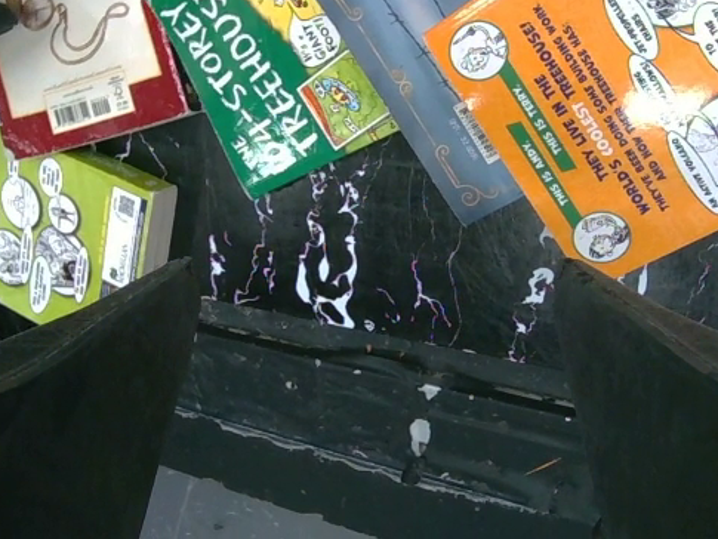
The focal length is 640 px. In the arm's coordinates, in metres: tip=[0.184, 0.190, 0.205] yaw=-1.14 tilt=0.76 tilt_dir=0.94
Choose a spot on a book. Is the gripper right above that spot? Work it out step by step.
Book: pixel (86, 85)
Spot straight below the gripper: (504, 159)
Gap right in the image ≈ -0.254 m
Gap up in the image ≈ 0.025 m
Image right, in the arm's axes = (cos(yaw), sin(yaw)) = (cos(-1.14), sin(-1.14)) = (0.418, -0.909)
Image up, in the arm's axes = (-sin(yaw), cos(yaw)) = (0.909, 0.418)
Move = gap right × image right + gap up × image up = -0.254 × (0.418, -0.909) + 0.025 × (0.909, 0.418) = (-0.083, 0.241) m
Target = tip + move = (0.184, 0.190) + (-0.083, 0.241) = (0.101, 0.431) m
Distance to move = √((-0.083)² + 0.241²) = 0.255 m
Lined up (within 0.02 m)? 0.255 ≥ 0.02, so no
